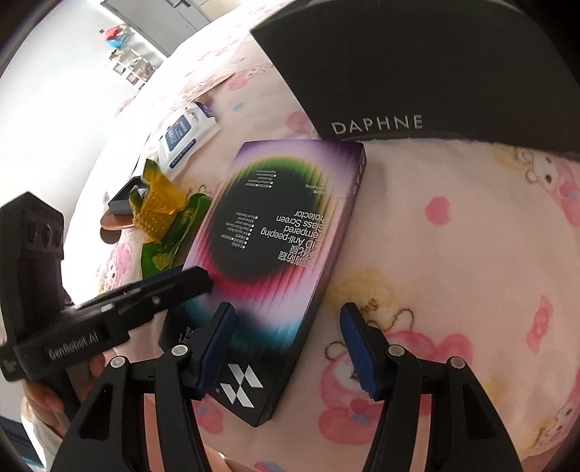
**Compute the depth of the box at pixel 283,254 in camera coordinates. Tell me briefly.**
It's about 12.3 cm away.

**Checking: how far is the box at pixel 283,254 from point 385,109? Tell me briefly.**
Close to 12.2 cm.

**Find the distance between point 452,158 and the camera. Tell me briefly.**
Estimated at 11.1 cm.

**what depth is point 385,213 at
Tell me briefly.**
Approximately 11.7 cm.

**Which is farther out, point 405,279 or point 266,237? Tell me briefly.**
Point 266,237 is further away.

